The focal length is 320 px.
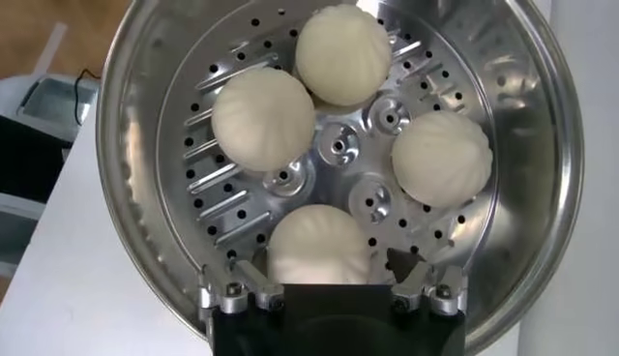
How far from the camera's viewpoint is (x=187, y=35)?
0.236 metres

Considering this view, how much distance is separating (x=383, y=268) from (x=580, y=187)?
0.140 metres

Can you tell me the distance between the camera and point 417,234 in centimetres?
25.5

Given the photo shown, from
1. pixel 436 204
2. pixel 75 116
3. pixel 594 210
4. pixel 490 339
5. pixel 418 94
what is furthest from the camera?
pixel 75 116

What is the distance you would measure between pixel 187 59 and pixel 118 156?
106 millimetres

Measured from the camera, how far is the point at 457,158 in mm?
221

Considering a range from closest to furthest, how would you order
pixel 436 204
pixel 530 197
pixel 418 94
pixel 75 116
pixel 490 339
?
pixel 490 339, pixel 530 197, pixel 436 204, pixel 418 94, pixel 75 116

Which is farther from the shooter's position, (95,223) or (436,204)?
(95,223)

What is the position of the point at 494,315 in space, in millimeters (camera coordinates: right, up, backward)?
(102, -77, -176)

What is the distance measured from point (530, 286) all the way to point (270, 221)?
0.173 m

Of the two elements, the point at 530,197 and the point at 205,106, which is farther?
the point at 205,106

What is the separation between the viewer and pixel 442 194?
234 millimetres

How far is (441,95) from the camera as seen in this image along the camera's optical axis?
0.896 feet

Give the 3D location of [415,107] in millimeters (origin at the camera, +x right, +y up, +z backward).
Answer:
(87, 61, -270)

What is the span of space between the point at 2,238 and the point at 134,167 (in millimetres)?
954

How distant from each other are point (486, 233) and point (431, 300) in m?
0.133

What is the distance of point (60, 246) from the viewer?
36.0 cm

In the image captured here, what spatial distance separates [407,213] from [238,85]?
16.2 cm

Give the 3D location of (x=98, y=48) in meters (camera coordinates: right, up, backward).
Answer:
(-0.808, 0.490, -1.180)

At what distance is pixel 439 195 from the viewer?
236 millimetres

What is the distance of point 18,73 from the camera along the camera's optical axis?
113.7 centimetres

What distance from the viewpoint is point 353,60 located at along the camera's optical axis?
0.228 m

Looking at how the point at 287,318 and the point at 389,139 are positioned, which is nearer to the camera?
the point at 287,318
